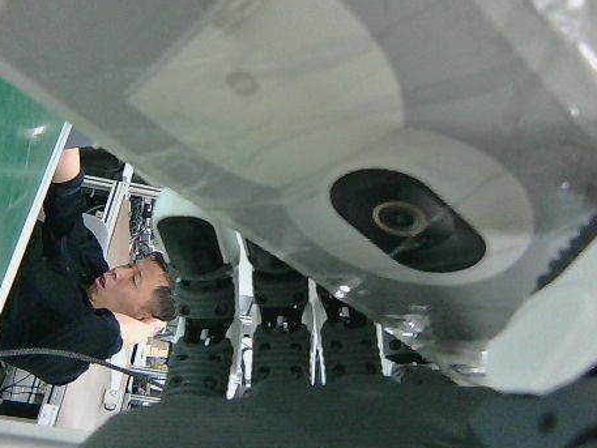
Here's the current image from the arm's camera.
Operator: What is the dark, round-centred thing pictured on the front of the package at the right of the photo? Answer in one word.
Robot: Lens
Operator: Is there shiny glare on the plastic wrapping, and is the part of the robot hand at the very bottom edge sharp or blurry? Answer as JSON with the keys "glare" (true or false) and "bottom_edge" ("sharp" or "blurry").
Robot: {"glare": true, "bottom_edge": "blurry"}
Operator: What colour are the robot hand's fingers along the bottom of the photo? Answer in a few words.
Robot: Mostly black, with some white
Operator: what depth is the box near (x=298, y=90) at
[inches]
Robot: 4.3 inches.
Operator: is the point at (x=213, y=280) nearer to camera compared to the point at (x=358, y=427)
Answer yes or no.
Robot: No.
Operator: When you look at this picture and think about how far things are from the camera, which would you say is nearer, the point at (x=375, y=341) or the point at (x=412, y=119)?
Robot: The point at (x=412, y=119).
